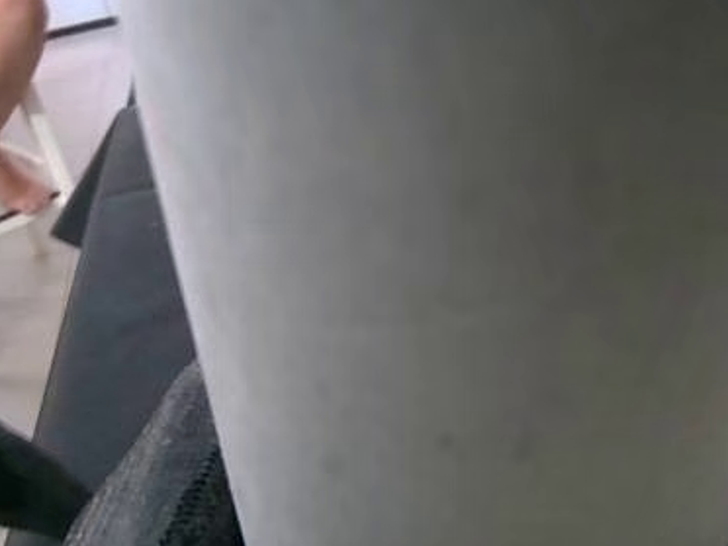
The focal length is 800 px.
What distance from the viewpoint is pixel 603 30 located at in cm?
3.8

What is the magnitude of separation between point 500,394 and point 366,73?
22mm

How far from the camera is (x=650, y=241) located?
4.4 centimetres

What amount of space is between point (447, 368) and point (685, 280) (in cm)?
1.5

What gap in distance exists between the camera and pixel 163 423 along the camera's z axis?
0.07 m

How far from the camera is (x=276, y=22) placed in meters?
0.04

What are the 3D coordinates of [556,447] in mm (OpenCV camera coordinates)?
(12, 11, 52)

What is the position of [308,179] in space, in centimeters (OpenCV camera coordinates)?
(-0.3, -0.5, 4.5)

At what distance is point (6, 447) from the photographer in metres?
0.22

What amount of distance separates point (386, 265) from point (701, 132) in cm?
1.8

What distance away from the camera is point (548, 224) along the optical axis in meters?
0.04

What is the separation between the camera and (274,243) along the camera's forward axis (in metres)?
0.05

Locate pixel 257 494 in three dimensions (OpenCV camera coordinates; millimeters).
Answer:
(-8, 15, 56)

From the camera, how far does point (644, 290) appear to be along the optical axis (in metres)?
0.05

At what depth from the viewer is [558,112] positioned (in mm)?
40
